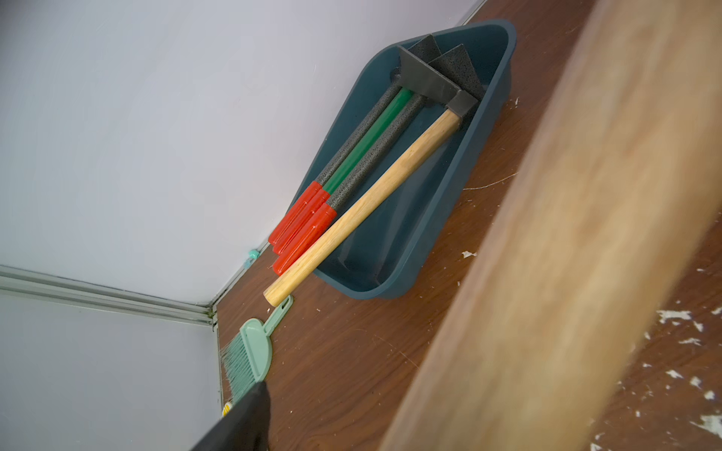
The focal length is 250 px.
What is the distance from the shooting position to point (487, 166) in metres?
0.32

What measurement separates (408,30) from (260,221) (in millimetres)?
440

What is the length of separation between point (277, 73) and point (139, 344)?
1.736 feet

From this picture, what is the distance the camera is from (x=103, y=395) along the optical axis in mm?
406

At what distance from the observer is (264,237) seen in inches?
23.01

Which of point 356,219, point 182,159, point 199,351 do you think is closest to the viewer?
point 356,219

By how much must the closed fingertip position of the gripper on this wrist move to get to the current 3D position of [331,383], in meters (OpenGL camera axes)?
(-0.040, -0.123, -0.246)

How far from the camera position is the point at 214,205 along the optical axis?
0.49 meters

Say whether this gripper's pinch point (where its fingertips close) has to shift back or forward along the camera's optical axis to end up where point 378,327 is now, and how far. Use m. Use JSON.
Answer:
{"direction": "forward", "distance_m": 0.234}

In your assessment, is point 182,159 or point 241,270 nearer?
point 182,159

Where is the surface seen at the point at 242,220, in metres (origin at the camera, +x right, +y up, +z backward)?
(-0.250, 0.049, -0.534)

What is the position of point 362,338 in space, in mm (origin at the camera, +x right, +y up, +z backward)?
(2, -115, -337)

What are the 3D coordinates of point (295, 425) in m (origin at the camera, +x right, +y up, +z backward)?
(-0.092, -0.233, -0.352)

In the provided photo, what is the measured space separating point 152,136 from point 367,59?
358 mm

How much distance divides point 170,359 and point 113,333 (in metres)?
0.10

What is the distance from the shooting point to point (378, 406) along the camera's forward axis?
0.29 m

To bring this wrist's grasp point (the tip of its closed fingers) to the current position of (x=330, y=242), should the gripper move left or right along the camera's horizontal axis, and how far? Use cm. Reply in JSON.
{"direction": "left", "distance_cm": 3.9}

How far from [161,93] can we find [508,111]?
0.47 meters

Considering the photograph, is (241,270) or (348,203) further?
(241,270)

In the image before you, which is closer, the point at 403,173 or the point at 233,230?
the point at 403,173

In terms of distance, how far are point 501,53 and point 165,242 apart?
618mm

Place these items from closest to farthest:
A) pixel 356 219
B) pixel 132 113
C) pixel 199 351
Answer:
1. pixel 356 219
2. pixel 132 113
3. pixel 199 351

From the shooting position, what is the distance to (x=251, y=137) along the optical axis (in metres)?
0.44

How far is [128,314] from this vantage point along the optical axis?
0.51 metres

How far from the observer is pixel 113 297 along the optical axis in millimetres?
493

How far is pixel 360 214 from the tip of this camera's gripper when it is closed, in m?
0.24

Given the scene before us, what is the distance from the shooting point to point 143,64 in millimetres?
328
